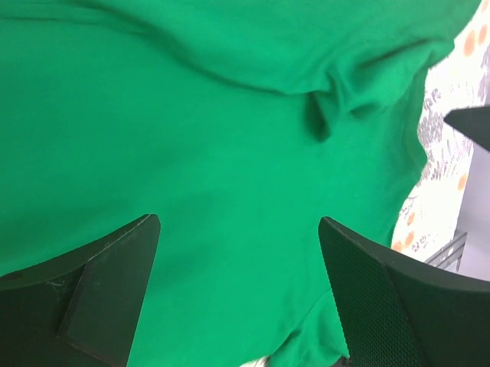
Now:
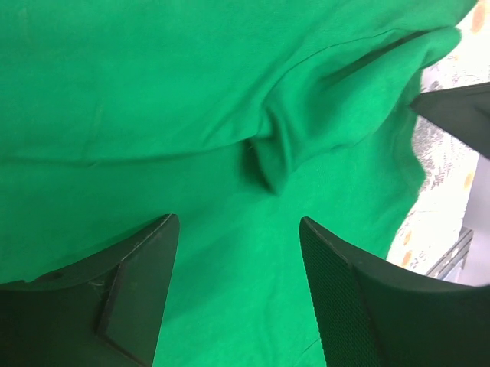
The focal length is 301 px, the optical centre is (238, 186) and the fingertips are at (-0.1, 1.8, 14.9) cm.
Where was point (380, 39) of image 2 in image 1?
[399, 41]
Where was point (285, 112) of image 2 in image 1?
[339, 77]
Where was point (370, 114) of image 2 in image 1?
[393, 86]
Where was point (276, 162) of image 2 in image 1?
[332, 107]
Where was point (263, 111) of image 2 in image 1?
[325, 75]
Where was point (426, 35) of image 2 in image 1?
[430, 42]
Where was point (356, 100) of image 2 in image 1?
[384, 74]
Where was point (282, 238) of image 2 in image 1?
[323, 180]
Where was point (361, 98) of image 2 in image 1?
[388, 73]
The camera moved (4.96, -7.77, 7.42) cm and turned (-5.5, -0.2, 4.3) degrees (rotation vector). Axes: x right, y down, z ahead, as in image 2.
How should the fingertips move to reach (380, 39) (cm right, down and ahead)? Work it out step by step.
In image 1: (399, 41)
Lens distortion: small
Without the rotation = (399, 41) rotated by (5.5, 0.2, -4.3) degrees = (396, -9)
Disparity in y = -9 − 39 = -48 px
Pixels from centre = -9 − 186 = -195 px
Depth = (focal length × move down − pixels from centre × move ahead) ÷ disparity = (301 × (-7.77) − (-195) × 7.42) ÷ (-48) = (-2338.77 − (-1446.9)) ÷ (-48) = -891.87 ÷ (-48) = 18.6 cm
Right of the camera ≈ 8.8 cm
Down from the camera ≈ -9.2 cm
Offset = (right, down, depth) − fingertips = (8.8, -9.2, 18.6) − (-0.1, 1.8, 14.9) = (8.9, -11.0, 3.7) cm
Between the fingers? no
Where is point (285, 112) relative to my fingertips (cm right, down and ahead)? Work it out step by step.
In image 1: (339, 77)
Lens distortion: small
Without the rotation = (339, 77) rotated by (5.5, 0.2, -4.3) degrees = (335, 35)
Disparity in y = 35 − 112 = -77 px
Pixels from centre = 35 − 186 = -151 px
Depth = (focal length × move down − pixels from centre × move ahead) ÷ disparity = (301 × (-7.77) − (-151) × 7.42) ÷ (-77) = (-2338.77 − (-1120.42)) ÷ (-77) = -1218.35 ÷ (-77) = 15.8 cm
Right of the camera = (x − centre x) × depth ÷ focal length = (285 − 238) × 15.8 ÷ 301 = 2.5 cm
Down from the camera = (y − centre y) × depth ÷ focal length = (112 − 186) × 15.8 ÷ 301 = -3.9 cm
Offset = (right, down, depth) − fingertips = (2.5, -3.9, 15.8) − (-0.1, 1.8, 14.9) = (2.6, -5.7, 0.9) cm
Between the fingers? no
